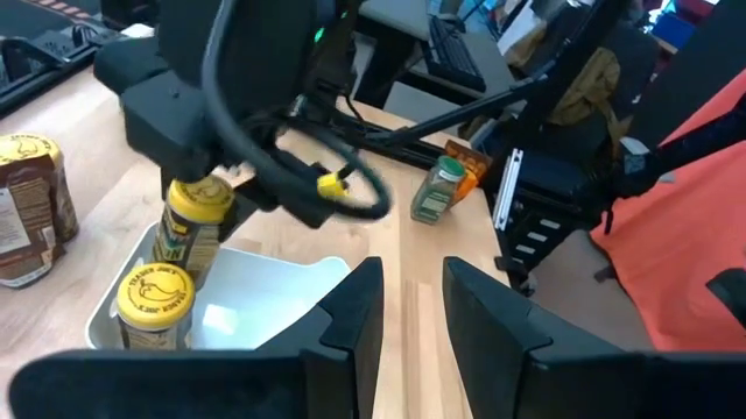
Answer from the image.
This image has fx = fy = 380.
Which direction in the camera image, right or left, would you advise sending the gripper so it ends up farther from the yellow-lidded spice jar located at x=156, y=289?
Right
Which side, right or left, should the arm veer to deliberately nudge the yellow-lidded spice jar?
Left
